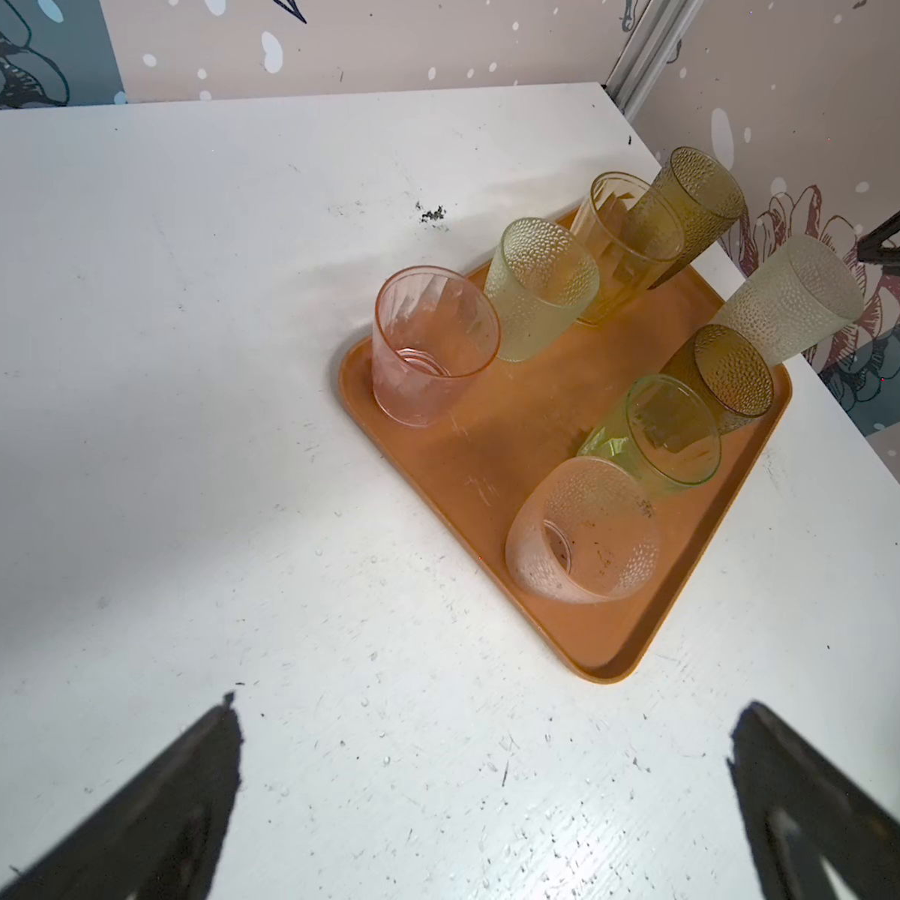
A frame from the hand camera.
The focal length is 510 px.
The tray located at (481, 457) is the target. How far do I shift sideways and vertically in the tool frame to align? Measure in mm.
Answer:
1 mm to the right; 82 mm down.
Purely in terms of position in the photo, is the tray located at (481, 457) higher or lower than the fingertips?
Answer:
Higher.
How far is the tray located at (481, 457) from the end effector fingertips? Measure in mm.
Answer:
262 mm.
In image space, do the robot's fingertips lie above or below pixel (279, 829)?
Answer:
Above.
